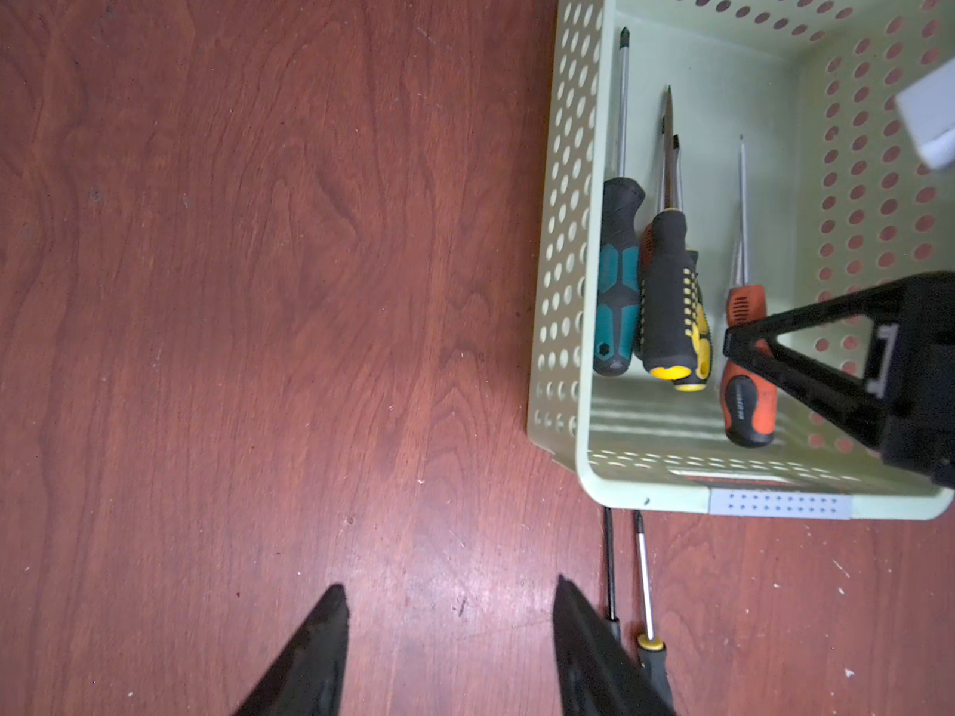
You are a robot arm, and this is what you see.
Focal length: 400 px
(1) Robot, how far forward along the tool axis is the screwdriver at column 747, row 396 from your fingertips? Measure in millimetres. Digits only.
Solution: 125
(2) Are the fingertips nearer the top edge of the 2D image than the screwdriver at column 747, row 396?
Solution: no
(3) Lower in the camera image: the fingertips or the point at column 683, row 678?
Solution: the point at column 683, row 678
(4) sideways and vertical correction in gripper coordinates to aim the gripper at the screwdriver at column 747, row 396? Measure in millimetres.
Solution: right by 158, then down by 26
